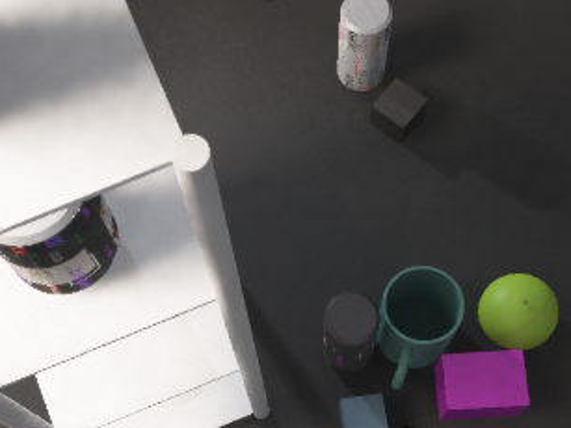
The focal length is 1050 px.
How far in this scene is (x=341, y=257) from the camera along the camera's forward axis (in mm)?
1158

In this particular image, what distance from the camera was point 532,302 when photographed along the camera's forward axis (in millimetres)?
1062

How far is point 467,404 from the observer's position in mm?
1034

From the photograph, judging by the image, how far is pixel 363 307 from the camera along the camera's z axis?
100.0cm

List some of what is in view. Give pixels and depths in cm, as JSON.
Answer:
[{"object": "cube", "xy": [398, 110], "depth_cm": 116.8}, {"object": "mug", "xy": [419, 317], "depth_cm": 112.9}, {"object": "block", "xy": [363, 419], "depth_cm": 105.5}]

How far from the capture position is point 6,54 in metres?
0.481

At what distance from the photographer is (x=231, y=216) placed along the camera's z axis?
3.863 ft

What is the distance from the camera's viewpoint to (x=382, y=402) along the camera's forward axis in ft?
3.480
